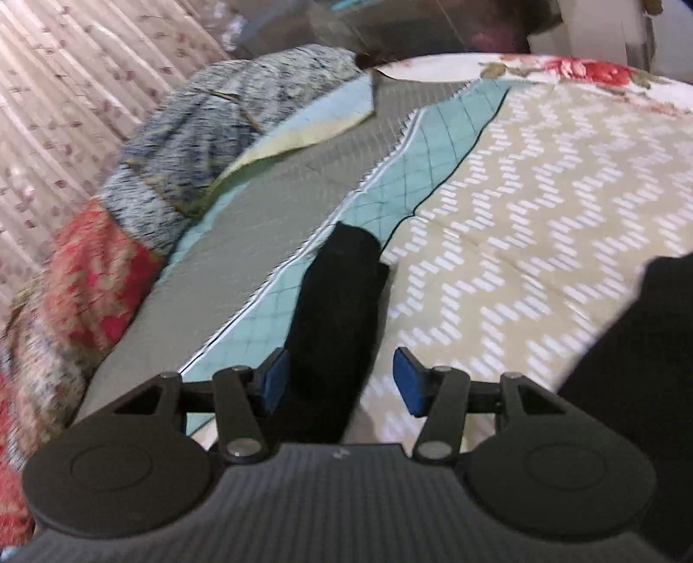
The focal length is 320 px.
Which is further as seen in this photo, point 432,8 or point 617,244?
point 432,8

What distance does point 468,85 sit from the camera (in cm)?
32.5

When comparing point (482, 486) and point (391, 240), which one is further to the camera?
point (391, 240)

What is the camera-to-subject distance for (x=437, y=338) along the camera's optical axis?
0.191m

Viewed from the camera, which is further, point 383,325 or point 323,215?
point 323,215

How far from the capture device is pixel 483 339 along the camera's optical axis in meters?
0.173

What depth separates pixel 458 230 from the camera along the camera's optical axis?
0.224 metres

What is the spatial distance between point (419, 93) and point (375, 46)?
284 millimetres

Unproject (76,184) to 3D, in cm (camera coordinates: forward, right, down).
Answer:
(81.2, -89.6, -32.8)

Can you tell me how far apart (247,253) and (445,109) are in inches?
10.99

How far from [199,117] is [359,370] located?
547 millimetres

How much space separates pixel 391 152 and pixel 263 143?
9.82 inches

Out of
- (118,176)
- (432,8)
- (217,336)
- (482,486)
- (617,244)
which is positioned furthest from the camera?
(118,176)

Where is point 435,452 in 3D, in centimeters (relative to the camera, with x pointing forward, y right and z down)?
(5.5, 1.9, 3.4)

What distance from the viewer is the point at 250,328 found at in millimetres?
297

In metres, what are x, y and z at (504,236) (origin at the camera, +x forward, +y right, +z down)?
(0.199, 0.113, -0.030)

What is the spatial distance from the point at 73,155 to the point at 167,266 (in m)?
0.767

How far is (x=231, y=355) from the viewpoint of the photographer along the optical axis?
0.950 feet

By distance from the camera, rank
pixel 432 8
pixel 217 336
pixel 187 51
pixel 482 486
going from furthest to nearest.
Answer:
pixel 187 51
pixel 432 8
pixel 217 336
pixel 482 486

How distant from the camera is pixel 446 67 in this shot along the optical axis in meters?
0.387

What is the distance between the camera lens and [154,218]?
0.476 m

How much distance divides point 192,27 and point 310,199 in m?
1.039

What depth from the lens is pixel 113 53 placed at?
69.2 centimetres
